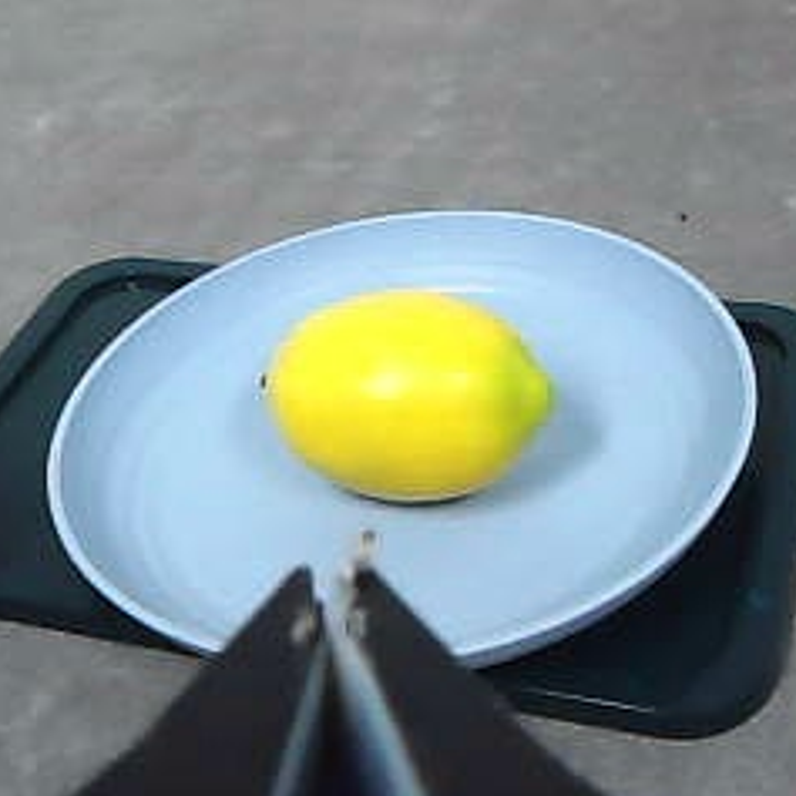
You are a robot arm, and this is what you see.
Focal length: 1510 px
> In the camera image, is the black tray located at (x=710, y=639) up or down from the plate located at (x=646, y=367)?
Down
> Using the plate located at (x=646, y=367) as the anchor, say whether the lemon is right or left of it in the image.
Left
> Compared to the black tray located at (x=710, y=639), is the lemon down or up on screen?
Up
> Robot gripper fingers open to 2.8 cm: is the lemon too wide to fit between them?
Yep
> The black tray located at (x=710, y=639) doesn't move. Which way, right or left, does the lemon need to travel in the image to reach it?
Right
